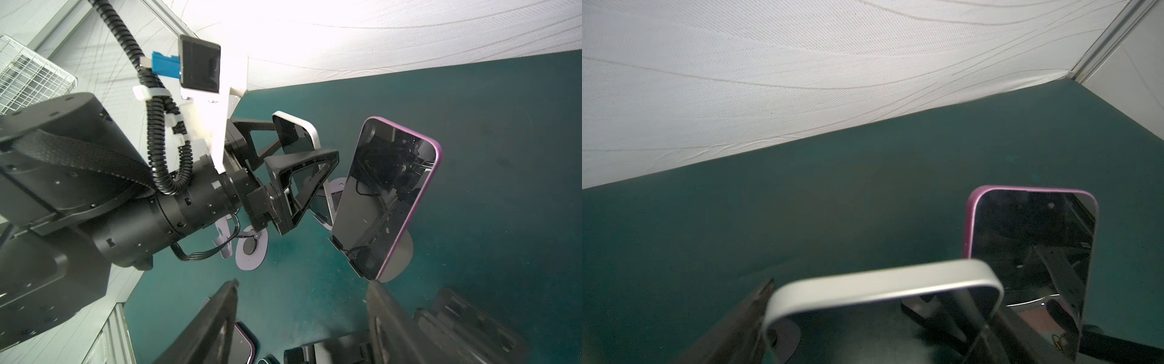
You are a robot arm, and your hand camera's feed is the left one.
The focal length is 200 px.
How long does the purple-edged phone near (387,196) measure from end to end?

0.150 m.

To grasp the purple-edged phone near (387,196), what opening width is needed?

0.073 m.

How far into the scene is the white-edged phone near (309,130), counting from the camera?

0.185 m.

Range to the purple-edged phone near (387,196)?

0.180 m.

